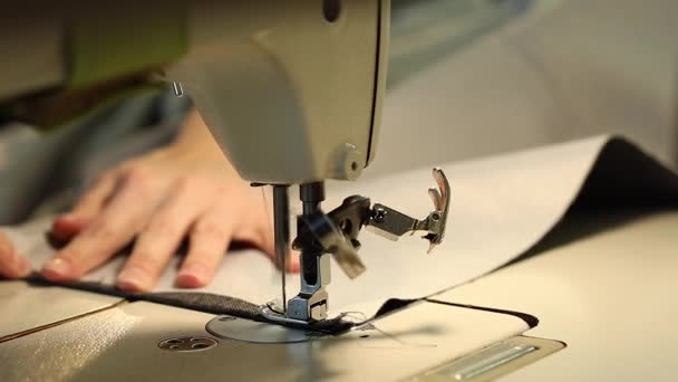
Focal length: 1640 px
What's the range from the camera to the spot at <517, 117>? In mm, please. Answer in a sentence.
That's 644 millimetres.
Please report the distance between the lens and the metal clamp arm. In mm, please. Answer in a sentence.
I'd say 448 millimetres.
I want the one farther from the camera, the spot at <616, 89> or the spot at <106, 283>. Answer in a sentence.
That's the spot at <616, 89>.
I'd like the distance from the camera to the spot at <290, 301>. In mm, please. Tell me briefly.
453 millimetres from the camera.
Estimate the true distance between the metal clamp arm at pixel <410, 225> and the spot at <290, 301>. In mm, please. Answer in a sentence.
I get 39 millimetres.
